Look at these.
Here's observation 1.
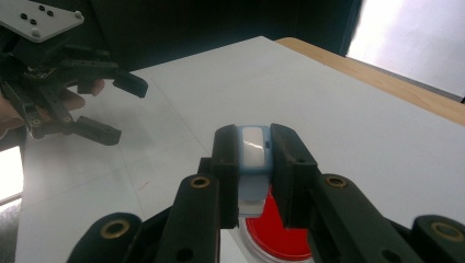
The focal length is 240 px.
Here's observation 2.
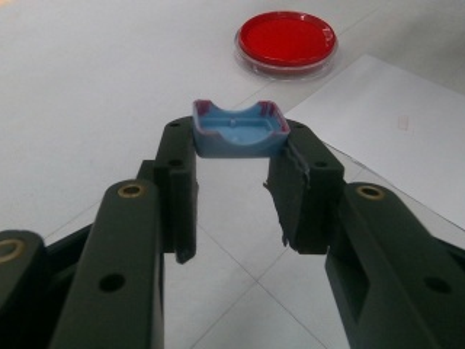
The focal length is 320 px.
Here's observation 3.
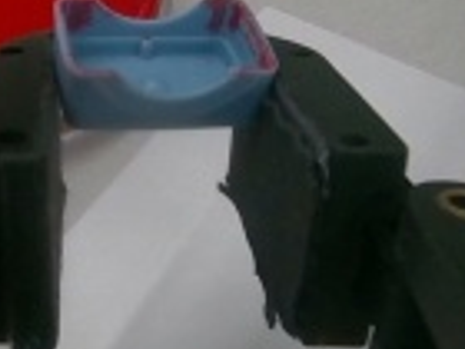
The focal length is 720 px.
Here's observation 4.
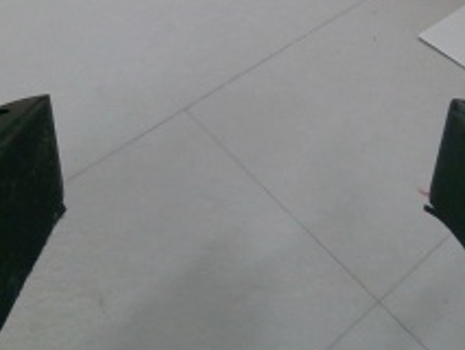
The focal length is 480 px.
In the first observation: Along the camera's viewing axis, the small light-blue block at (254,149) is 0.092 metres out.
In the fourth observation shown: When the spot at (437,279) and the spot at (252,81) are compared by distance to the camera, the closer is the spot at (437,279).
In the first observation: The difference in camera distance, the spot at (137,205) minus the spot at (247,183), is 0.150 metres.
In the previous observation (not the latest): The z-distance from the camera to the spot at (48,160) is 0.078 metres.
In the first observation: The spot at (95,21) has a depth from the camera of 0.979 metres.
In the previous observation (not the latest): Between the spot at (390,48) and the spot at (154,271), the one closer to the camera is the spot at (154,271).
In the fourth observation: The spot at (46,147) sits 0.094 metres from the camera.
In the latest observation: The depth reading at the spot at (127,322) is 0.131 metres.
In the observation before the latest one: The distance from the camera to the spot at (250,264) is 0.149 metres.
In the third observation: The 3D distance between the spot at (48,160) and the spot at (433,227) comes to 0.040 metres.
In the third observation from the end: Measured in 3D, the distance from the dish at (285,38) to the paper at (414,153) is 0.130 metres.
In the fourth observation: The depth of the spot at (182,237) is 0.145 metres.
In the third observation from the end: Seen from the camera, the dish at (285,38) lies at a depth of 0.254 metres.
